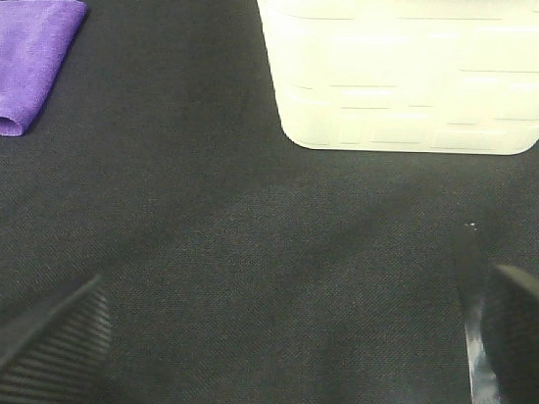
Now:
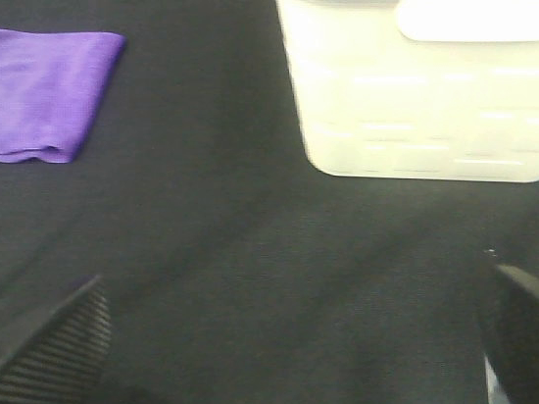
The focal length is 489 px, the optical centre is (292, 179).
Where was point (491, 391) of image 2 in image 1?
[473, 370]
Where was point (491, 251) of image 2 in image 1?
[472, 225]
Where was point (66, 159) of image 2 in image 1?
[19, 131]
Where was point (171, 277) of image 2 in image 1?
[132, 256]
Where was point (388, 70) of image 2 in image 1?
[363, 25]
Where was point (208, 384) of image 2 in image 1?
[169, 368]
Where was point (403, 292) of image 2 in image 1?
[380, 269]
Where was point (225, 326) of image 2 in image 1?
[190, 306]
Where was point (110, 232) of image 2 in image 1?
[66, 208]
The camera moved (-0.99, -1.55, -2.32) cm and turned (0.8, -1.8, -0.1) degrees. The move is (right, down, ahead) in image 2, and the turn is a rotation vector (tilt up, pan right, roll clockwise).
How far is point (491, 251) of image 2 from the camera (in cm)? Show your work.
In image 1: (472, 225)
Lens distortion: small
Corrected for the turn = (472, 225) rotated by (-0.8, 1.8, 0.1) degrees = (490, 233)
Parallax in y = 233 - 251 = -18 px
Pixels from centre = 233 - 179 = 54 px
Depth = (focal length * move down - pixels from centre * move ahead) / parallax = (489 * (-1.55) - 54 * (-2.32)) / (-18) = (-757.95 - (-125.28)) / (-18) = -632.67 / (-18) = 35.1 cm
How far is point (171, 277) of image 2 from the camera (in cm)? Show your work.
In image 1: (132, 256)
Lens distortion: small
Corrected for the turn = (132, 256) rotated by (-0.8, 1.8, 0.1) degrees = (148, 262)
Parallax in x = 148 - 171 = -23 px
Pixels from centre = 148 - 292 = -144 px
Depth = (focal length * move right - pixels from centre * move ahead) / parallax = (489 * (-0.99) - (-144) * (-2.32)) / (-23) = (-484.11 - 334.08) / (-23) = -818.19 / (-23) = 35.6 cm
